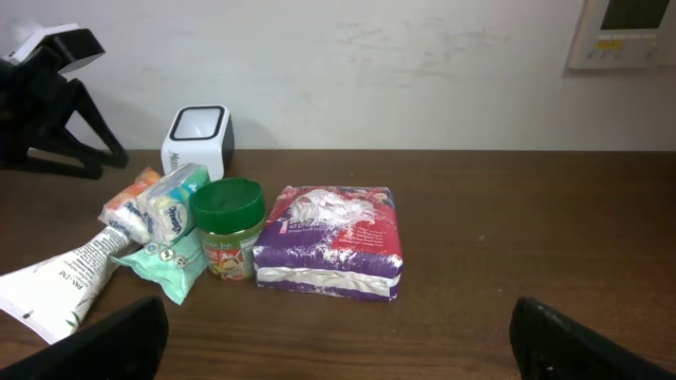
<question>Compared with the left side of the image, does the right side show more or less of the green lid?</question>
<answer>less</answer>
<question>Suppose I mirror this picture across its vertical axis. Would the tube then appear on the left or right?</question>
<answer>right</answer>
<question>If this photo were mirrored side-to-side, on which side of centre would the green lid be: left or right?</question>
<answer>right</answer>
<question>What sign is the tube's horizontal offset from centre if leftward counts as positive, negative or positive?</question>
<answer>positive</answer>
